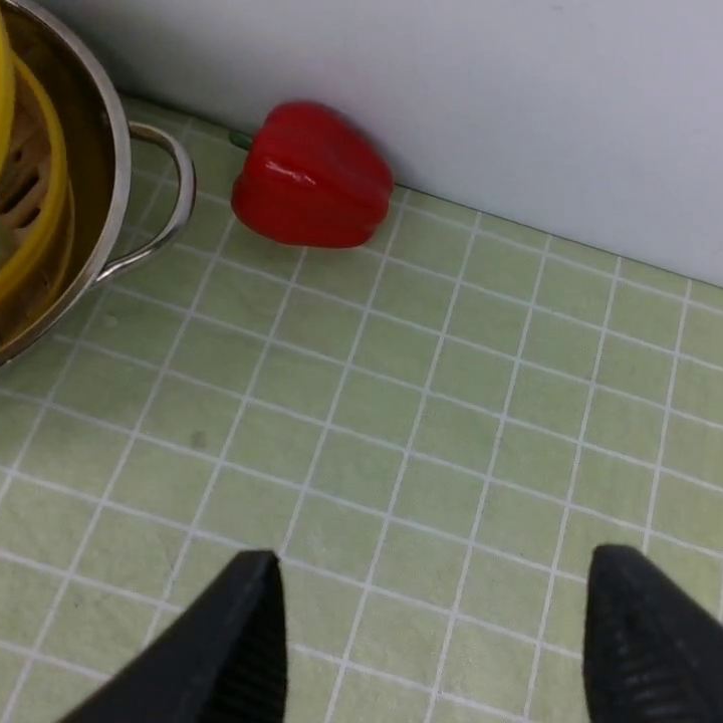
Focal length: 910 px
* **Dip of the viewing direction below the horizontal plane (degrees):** 64 degrees
